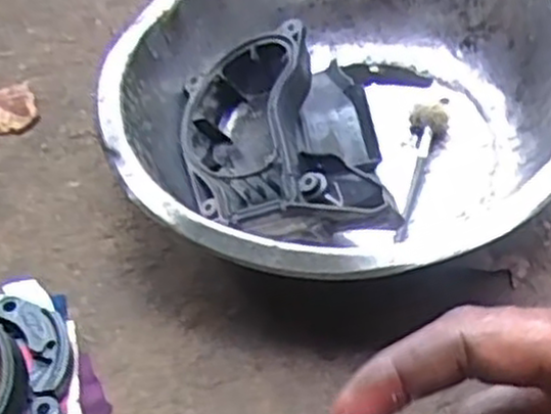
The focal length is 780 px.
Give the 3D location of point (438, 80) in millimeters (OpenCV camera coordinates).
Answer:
(146, -112, 704)

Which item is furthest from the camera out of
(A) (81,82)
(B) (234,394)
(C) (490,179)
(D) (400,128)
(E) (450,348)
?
(A) (81,82)

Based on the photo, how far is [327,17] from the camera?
2.444ft

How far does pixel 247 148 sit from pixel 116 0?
31.1 centimetres

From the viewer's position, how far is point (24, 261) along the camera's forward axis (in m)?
0.661

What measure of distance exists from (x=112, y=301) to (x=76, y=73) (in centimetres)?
28.9

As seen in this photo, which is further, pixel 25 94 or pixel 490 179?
pixel 25 94

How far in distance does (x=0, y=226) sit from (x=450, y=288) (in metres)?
0.377

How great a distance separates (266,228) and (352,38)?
0.242 m

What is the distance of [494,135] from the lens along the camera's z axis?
2.142ft

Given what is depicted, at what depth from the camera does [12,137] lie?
2.521 ft

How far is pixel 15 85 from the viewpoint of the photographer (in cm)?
82.8

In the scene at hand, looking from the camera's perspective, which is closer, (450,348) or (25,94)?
(450,348)

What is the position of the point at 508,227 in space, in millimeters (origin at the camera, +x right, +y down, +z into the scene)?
(144, 12, 473)

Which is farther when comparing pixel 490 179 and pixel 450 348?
pixel 490 179

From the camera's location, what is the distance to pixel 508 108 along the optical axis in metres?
0.657

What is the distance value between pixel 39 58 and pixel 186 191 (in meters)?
0.298

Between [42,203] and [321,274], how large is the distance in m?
0.313

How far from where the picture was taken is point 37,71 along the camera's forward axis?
2.740ft

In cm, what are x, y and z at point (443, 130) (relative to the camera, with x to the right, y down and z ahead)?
(14.1, -6.4, 65.8)

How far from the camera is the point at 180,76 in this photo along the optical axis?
694mm

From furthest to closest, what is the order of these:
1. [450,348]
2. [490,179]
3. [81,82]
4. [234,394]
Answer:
1. [81,82]
2. [490,179]
3. [234,394]
4. [450,348]

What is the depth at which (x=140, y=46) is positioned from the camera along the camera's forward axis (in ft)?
2.135
